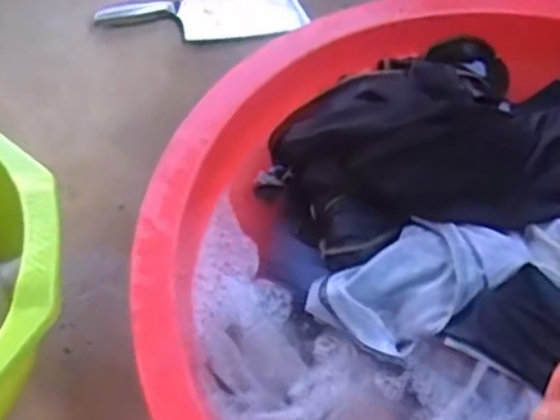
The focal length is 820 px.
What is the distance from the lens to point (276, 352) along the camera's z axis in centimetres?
71.8

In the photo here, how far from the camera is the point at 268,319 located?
0.736m

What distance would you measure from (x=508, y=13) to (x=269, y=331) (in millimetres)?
443

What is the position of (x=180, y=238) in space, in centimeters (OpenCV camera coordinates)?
(-8.9, 2.6, 72.1)

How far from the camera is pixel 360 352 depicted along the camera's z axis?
0.721 m

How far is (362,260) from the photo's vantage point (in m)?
0.750

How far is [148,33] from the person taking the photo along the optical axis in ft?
3.584

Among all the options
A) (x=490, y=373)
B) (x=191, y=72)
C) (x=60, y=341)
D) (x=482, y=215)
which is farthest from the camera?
(x=191, y=72)

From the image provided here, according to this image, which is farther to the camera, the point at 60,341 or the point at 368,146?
the point at 60,341

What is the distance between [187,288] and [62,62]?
1.522 feet

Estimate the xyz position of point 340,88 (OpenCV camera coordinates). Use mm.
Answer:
(64, -129, 877)

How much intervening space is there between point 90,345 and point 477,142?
1.433ft

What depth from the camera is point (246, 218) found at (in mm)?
831

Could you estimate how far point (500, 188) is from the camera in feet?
2.492

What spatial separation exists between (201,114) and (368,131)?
0.161 m

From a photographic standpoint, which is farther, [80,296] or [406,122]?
[80,296]

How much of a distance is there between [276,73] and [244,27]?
0.322m

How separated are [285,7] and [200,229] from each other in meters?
0.495

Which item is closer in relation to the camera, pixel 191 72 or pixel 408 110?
pixel 408 110

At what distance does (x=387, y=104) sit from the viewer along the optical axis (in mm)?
772

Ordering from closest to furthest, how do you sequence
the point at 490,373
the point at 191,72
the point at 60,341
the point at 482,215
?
the point at 490,373, the point at 482,215, the point at 60,341, the point at 191,72

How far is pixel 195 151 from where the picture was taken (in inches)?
29.71

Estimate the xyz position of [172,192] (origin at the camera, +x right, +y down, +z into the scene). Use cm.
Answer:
(-9.7, -1.6, 73.3)
